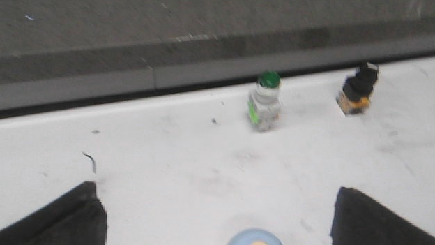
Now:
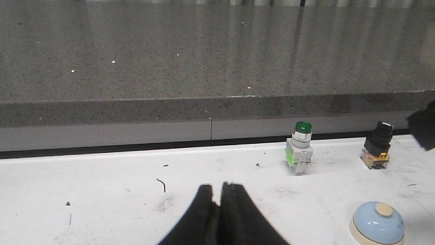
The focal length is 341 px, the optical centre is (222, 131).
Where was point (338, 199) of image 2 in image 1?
[308, 163]
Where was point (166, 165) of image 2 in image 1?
[96, 132]
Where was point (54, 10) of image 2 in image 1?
out of view
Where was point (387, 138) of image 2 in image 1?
[370, 82]
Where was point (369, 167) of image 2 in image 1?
[346, 114]
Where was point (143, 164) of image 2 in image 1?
[69, 132]
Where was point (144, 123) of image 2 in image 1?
[61, 78]
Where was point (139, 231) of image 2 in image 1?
hidden
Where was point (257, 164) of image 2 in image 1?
[214, 120]
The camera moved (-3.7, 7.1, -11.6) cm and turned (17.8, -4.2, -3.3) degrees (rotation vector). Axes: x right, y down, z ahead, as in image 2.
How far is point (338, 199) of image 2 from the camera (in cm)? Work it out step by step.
Same point in image 1: (308, 163)
Lens distortion: small
Without the rotation = (308, 163) rotated by (-17.8, 4.2, 3.3) degrees = (339, 285)
Parallax in y = 285 - 199 = 86 px
Pixels from centre = 285 - 131 = 154 px
Depth = (focal length × move down - pixels from centre × move ahead) / parallax = (341 × 7.1 - 154 × (-11.6)) / 86 = (2421.1 - (-1786.4)) / 86 = 4207.5 / 86 = 48.9 cm
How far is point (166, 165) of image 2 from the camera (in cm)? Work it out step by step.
Same point in image 1: (96, 132)
Lens distortion: small
Without the rotation = (96, 132) rotated by (-17.8, 4.2, 3.3) degrees = (116, 233)
Parallax in y = 233 - 165 = 68 px
Pixels from centre = 233 - 131 = 102 px
Depth = (focal length × move down - pixels from centre × move ahead) / parallax = (341 × 7.1 - 102 × (-11.6)) / 68 = (2421.1 - (-1183.2)) / 68 = 3604.3 / 68 = 53.0 cm
